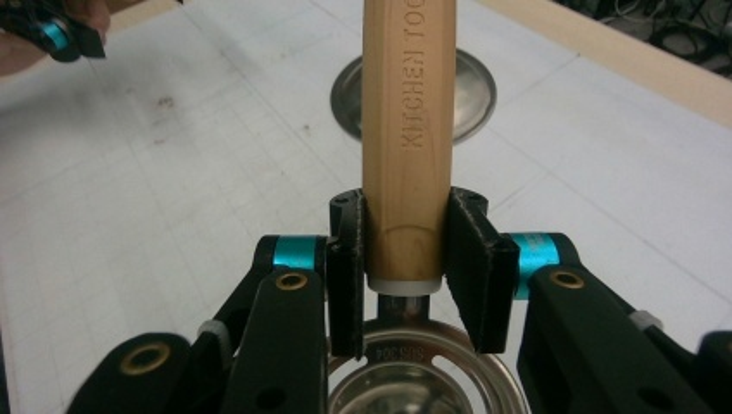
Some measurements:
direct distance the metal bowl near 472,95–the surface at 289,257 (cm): 28.3
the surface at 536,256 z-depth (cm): 7.6
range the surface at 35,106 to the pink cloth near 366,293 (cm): Can't see any pink cloth
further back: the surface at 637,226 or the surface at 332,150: surface at 332,150
